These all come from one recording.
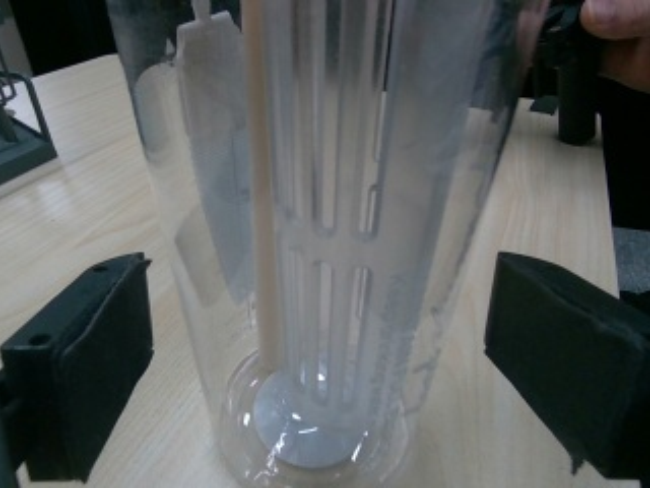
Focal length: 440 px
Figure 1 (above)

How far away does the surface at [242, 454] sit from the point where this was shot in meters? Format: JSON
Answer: {"answer_m": 0.135}
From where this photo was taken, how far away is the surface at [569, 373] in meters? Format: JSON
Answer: {"answer_m": 0.078}
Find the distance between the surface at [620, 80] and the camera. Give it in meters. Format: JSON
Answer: {"answer_m": 0.321}
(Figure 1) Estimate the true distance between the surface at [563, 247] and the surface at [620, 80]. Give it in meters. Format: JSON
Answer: {"answer_m": 0.159}
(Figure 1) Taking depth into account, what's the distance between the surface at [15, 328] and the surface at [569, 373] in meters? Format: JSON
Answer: {"answer_m": 0.201}
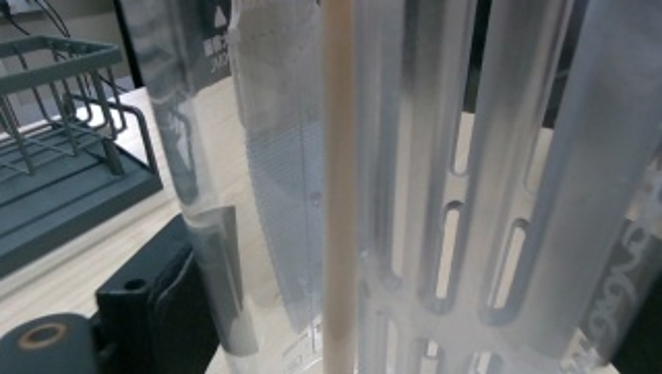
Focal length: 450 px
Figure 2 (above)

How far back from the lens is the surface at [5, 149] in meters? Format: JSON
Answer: {"answer_m": 0.317}
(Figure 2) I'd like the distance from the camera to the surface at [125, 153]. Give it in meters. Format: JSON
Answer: {"answer_m": 0.338}
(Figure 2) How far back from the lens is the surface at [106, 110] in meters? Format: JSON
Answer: {"answer_m": 0.328}
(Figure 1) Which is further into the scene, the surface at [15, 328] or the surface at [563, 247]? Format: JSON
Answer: {"answer": "surface at [563, 247]"}
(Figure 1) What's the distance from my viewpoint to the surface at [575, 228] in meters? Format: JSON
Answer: {"answer_m": 0.258}
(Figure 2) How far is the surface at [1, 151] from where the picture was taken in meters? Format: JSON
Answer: {"answer_m": 0.314}
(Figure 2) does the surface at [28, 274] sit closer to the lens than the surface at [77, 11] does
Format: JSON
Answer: {"answer": true}
